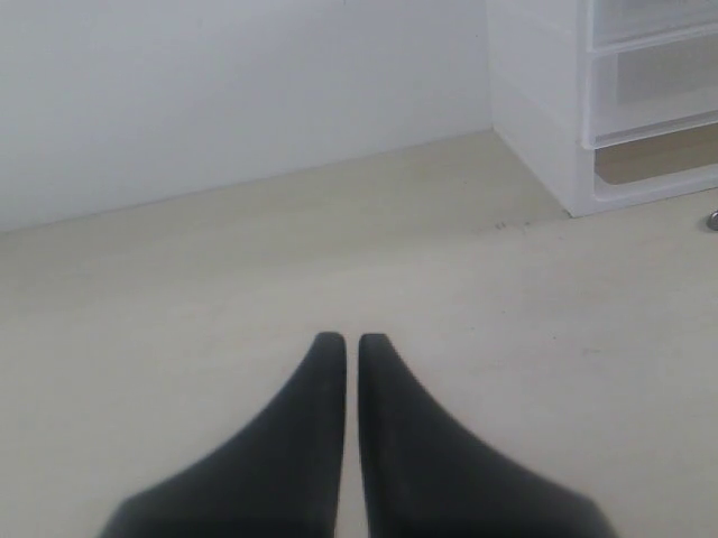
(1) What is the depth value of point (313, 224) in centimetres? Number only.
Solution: 46.3
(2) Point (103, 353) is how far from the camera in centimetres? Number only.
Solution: 37.4
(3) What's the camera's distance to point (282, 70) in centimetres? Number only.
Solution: 50.7
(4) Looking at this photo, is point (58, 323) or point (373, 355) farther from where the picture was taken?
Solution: point (58, 323)
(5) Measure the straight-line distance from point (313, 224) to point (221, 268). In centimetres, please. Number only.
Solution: 8.4
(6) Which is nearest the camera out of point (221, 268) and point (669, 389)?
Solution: point (669, 389)
